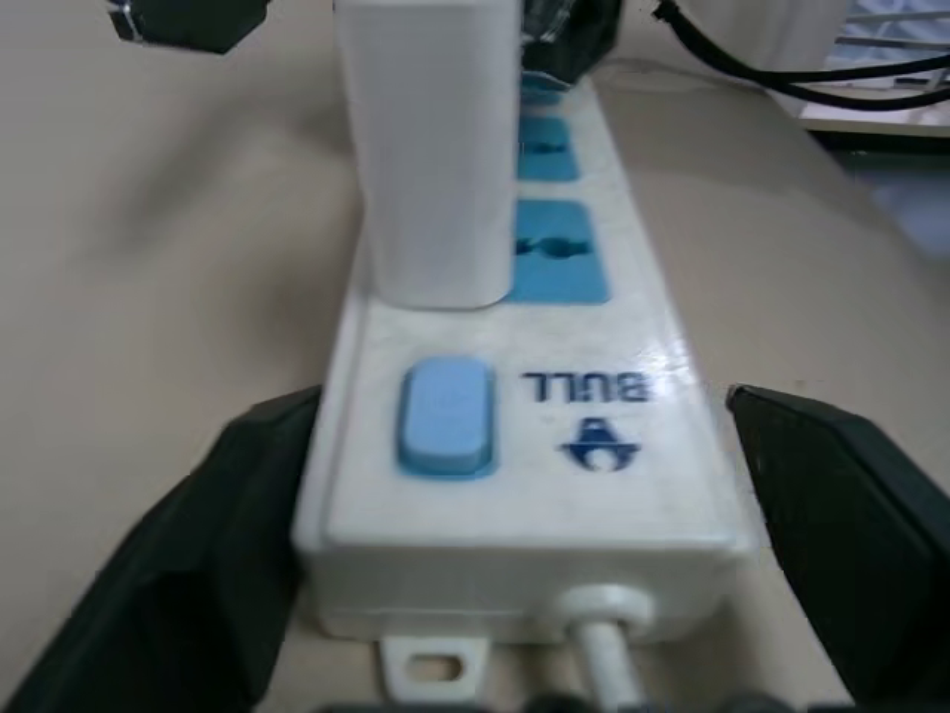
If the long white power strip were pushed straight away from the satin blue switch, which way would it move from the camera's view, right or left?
right
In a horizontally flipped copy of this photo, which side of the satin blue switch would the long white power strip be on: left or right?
left
